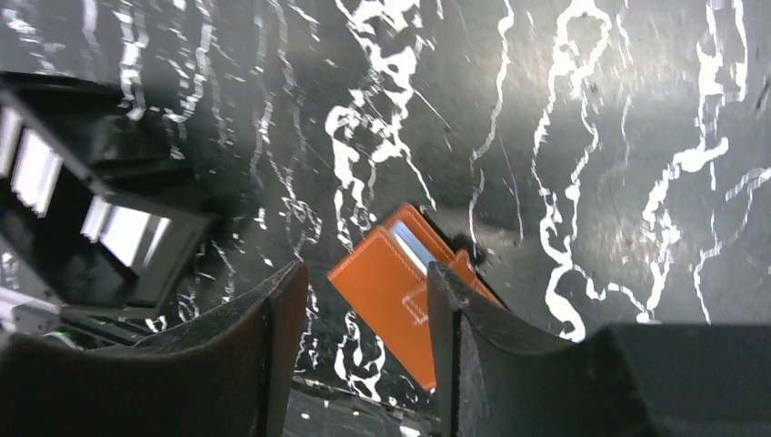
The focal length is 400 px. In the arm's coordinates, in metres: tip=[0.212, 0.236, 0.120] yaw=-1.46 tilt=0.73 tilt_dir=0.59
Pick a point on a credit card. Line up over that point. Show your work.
Credit card: pixel (413, 248)
Where the gripper would land: (437, 211)
Error right in the picture ~ -0.006 m
Error up in the picture ~ -0.016 m
Picture right, in the arm's axes = (cos(yaw), sin(yaw)) = (cos(-1.46), sin(-1.46)) = (0.111, -0.994)
Picture up, in the arm's axes = (-sin(yaw), cos(yaw)) = (0.994, 0.111)
Move = error right * picture right + error up * picture up = -0.006 * (0.111, -0.994) + (-0.016) * (0.994, 0.111) = (-0.017, 0.004) m
Target = tip + move = (0.212, 0.236) + (-0.017, 0.004) = (0.195, 0.240) m
Length of the move = sqrt((-0.017)**2 + 0.004**2) = 0.017 m
Lined up to begin with (within 0.02 m)? 0.017 < 0.02, so yes
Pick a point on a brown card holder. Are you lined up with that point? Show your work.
Brown card holder: pixel (375, 277)
Where the gripper would land: (437, 211)
Error right in the picture ~ -0.032 m
Error up in the picture ~ -0.040 m
Picture right, in the arm's axes = (cos(yaw), sin(yaw)) = (cos(-1.46), sin(-1.46)) = (0.111, -0.994)
Picture up, in the arm's axes = (-sin(yaw), cos(yaw)) = (0.994, 0.111)
Move = error right * picture right + error up * picture up = -0.032 * (0.111, -0.994) + (-0.040) * (0.994, 0.111) = (-0.043, 0.027) m
Target = tip + move = (0.212, 0.236) + (-0.043, 0.027) = (0.169, 0.263) m
Length of the move = sqrt((-0.043)**2 + 0.027**2) = 0.051 m
Lined up (within 0.02 m)? 0.051 >= 0.02, so no
